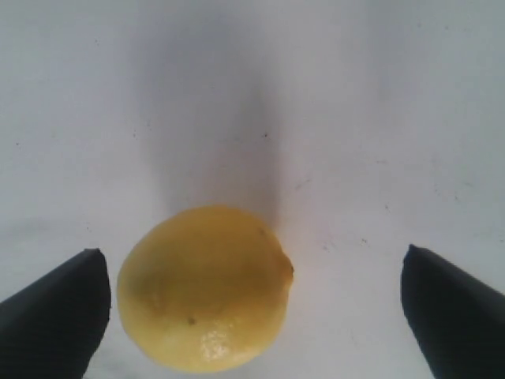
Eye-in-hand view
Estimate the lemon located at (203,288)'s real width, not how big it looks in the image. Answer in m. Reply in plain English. The real-world width of the lemon located at (203,288) is close to 0.059m.
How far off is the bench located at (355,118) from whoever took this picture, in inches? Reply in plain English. The z-distance from the camera to the bench located at (355,118) is 6.2in.
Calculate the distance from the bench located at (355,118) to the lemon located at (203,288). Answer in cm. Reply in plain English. A straight line from the bench located at (355,118) to the lemon located at (203,288) would be 8.9cm long.
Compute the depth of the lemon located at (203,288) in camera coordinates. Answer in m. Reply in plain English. The z-distance from the camera to the lemon located at (203,288) is 0.121m.
